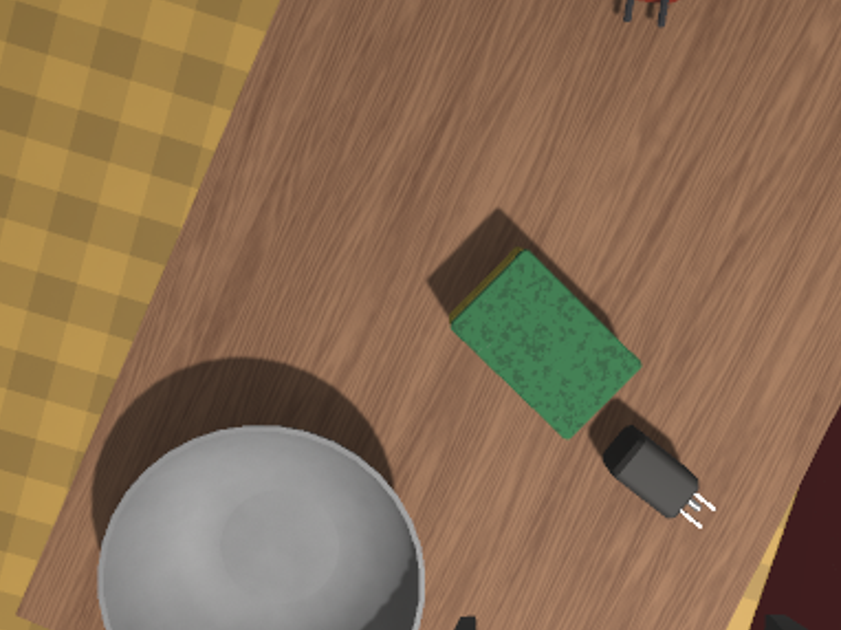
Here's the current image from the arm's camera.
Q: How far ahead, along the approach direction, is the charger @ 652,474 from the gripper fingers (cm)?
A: 27.2 cm
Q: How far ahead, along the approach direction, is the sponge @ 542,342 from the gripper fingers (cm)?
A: 26.6 cm
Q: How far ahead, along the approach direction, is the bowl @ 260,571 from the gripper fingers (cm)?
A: 29.5 cm
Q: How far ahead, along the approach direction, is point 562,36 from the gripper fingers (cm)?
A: 30.1 cm
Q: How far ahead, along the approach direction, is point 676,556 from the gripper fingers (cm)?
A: 30.5 cm
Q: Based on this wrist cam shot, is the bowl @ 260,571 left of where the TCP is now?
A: Yes
